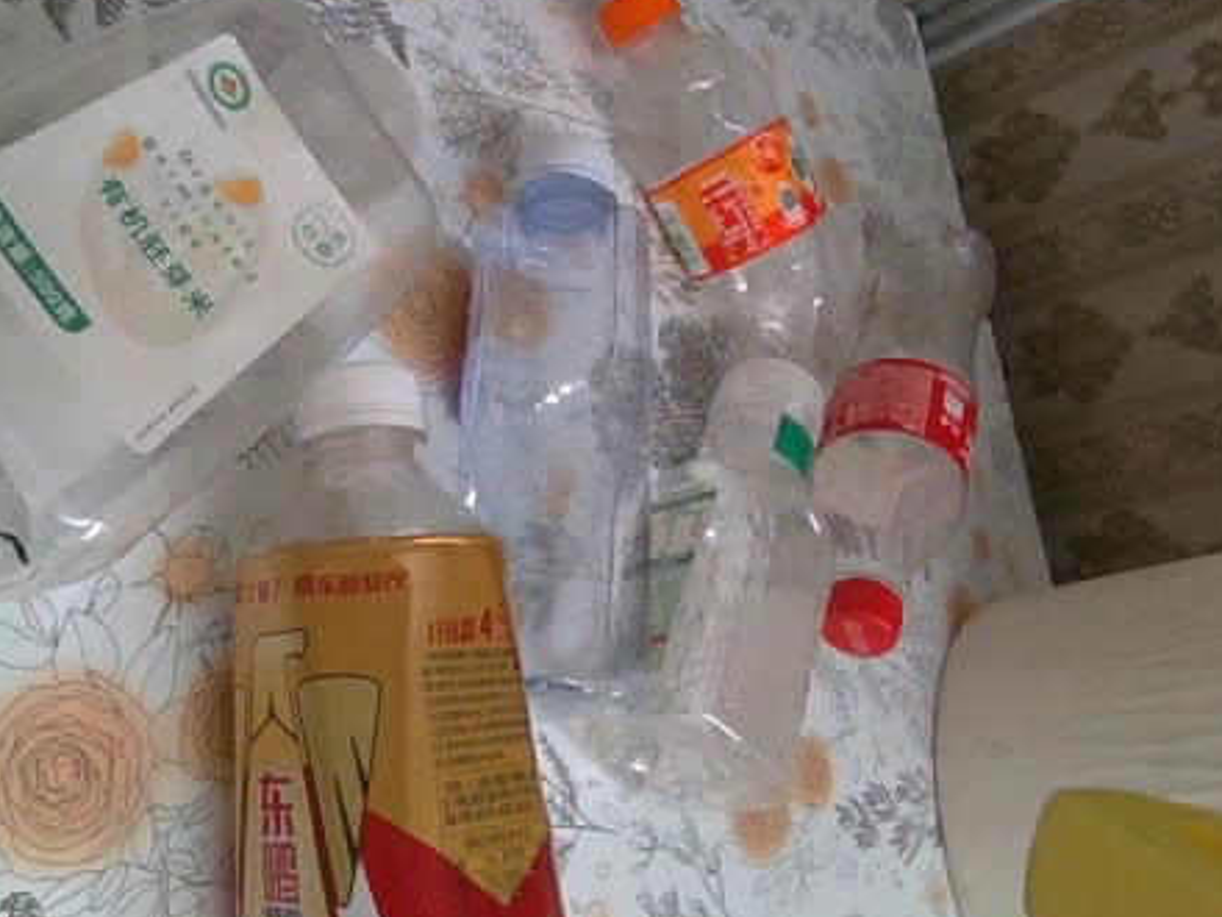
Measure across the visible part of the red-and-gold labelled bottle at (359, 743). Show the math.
True span: about 6.5 cm
Edges: (234, 746), (531, 739)
Apparent span = sqrt((531 - 234)^2 + (746 - 739)^2) = 297 px
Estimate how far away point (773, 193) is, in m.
0.40
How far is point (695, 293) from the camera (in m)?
0.45
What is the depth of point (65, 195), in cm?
20.7
